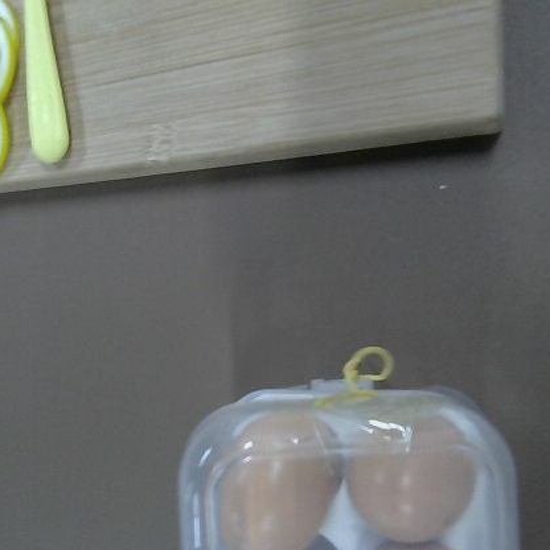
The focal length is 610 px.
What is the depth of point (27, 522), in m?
0.343
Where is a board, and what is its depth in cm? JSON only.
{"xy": [179, 85], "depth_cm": 27.4}
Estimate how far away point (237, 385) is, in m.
0.283
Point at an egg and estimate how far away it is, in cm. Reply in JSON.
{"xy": [282, 483], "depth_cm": 20.8}
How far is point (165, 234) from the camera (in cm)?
29.9
